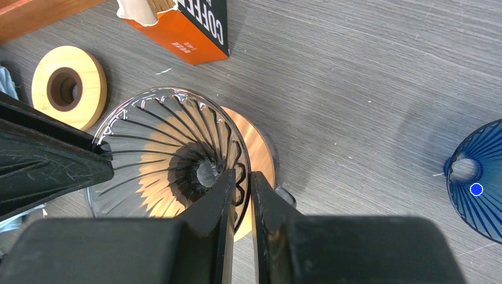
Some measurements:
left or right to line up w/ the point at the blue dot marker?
right
